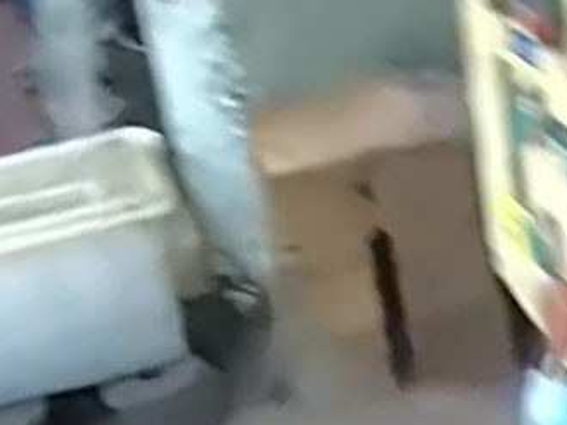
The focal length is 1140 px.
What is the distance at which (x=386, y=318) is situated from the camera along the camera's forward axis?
2.27 meters

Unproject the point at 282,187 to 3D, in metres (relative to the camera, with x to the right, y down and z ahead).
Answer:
(0.000, -0.046, 2.116)

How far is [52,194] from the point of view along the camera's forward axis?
2.44 meters

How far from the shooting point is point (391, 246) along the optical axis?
86.69 inches

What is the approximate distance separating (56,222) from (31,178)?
0.32 meters

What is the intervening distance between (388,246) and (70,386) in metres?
0.67

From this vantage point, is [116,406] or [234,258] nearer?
[116,406]

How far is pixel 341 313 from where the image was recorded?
2197 millimetres

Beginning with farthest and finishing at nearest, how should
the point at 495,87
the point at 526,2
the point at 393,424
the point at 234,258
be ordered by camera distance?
1. the point at 234,258
2. the point at 393,424
3. the point at 495,87
4. the point at 526,2

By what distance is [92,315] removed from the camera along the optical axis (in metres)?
2.21

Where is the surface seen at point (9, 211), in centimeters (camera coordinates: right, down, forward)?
(-55.2, -0.4, 245.4)

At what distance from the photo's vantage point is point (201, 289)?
2.66 metres

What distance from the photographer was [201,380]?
223.9cm

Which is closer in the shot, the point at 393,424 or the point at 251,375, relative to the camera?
the point at 393,424

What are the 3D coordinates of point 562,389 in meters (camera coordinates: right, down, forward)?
(0.138, 0.088, 0.554)

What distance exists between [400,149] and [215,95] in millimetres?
407

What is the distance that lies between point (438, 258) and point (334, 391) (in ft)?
1.09

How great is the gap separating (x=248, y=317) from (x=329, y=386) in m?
0.52

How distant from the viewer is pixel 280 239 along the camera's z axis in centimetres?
214.1

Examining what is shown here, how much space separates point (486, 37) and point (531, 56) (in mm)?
80

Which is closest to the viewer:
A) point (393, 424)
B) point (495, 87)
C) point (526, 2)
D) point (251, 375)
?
point (526, 2)

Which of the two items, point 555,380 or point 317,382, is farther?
point 317,382

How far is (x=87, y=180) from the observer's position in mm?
2439
